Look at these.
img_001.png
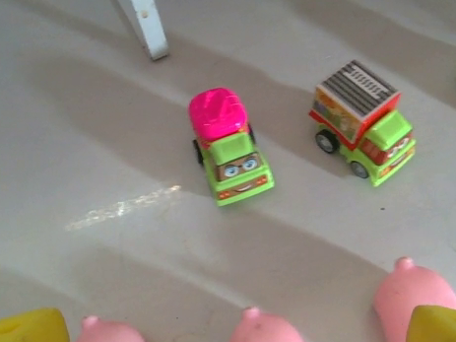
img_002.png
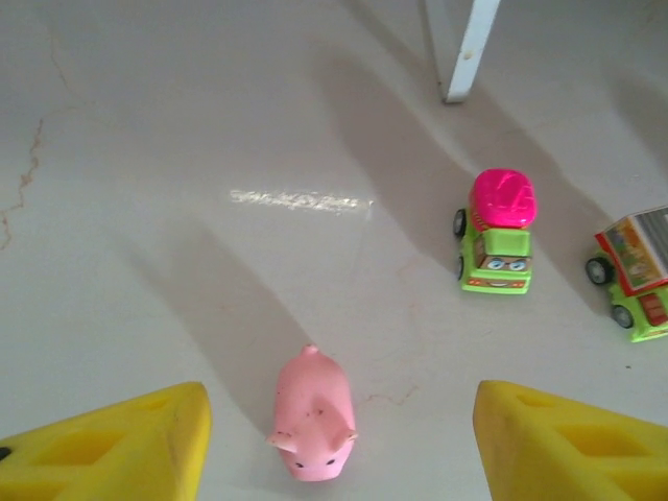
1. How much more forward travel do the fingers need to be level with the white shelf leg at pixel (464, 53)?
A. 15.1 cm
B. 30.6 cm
A
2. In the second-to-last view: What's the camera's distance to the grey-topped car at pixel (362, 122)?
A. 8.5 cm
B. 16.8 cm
B
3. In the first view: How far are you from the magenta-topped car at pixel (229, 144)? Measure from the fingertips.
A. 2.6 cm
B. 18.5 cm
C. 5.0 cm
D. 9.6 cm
D
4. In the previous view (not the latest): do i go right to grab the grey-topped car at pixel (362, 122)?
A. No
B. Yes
B
